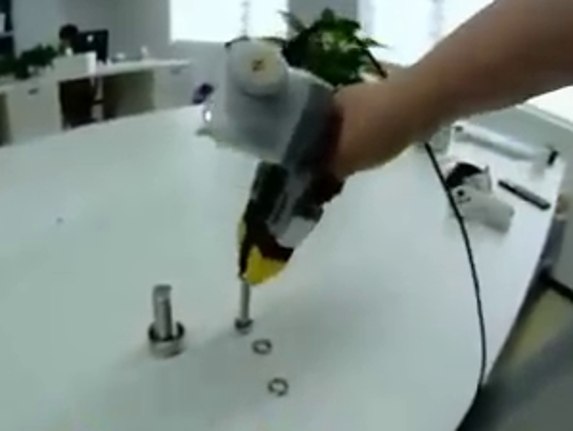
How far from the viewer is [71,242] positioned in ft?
1.674

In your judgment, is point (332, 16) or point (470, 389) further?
point (332, 16)

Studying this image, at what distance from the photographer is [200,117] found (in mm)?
1249

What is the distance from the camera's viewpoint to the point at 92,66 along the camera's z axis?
2.832m

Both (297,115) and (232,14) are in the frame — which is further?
(232,14)

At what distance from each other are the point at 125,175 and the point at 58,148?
12.67 inches

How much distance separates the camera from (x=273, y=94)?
0.235m

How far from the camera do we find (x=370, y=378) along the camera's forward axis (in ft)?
1.168

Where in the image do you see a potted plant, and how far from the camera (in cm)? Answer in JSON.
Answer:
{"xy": [328, 45], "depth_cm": 101.5}

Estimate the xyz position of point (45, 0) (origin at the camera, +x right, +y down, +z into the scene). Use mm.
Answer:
(-2923, -2990, 4124)

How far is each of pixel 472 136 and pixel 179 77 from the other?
2.467m

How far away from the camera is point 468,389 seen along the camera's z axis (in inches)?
13.90

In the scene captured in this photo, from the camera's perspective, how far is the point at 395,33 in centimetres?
246.2

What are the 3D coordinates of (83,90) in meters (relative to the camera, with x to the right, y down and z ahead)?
(-1.998, -1.349, 3.664)

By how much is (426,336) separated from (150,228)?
0.399 metres

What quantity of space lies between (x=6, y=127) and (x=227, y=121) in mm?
3098

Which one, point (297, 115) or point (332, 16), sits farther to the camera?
point (332, 16)

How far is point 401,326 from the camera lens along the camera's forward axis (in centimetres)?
43.2

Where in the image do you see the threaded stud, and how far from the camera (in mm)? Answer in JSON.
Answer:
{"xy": [165, 320], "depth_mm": 337}
